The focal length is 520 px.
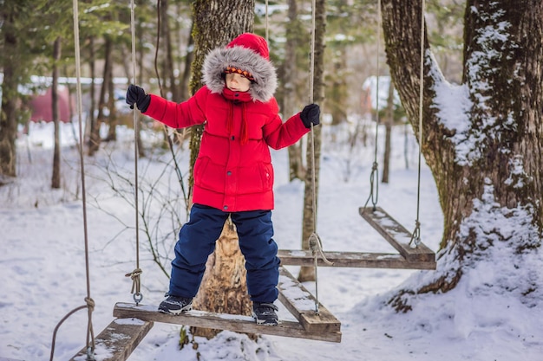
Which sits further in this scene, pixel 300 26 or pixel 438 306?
pixel 300 26

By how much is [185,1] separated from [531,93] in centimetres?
753

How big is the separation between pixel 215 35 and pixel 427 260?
193 centimetres

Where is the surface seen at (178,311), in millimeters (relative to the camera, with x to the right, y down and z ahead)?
(-470, 660, 2637)

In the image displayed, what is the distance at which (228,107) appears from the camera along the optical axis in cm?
280

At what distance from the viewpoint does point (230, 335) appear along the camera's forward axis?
365 cm

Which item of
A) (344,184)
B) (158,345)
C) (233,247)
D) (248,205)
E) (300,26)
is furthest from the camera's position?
(344,184)

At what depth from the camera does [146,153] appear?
1533cm

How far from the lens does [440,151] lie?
4.11m

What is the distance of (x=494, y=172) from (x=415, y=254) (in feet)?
3.61

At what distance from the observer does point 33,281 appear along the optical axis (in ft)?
18.0

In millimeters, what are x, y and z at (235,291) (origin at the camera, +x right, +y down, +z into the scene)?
(-240, 739, 3480)

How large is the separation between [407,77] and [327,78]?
11.9 m

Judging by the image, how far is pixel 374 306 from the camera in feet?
15.2

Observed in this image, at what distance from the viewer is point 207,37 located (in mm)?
3350

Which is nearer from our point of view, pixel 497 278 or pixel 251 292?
pixel 251 292

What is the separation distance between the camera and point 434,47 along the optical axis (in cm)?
934

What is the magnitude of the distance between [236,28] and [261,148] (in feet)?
3.06

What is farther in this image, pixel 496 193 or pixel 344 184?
pixel 344 184

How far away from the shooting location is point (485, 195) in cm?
386

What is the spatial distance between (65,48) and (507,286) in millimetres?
11398

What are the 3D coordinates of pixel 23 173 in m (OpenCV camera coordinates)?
(-5.33, -0.15, 11.25)

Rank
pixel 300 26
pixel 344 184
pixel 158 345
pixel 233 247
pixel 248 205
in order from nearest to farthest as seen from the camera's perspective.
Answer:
pixel 248 205
pixel 233 247
pixel 158 345
pixel 300 26
pixel 344 184
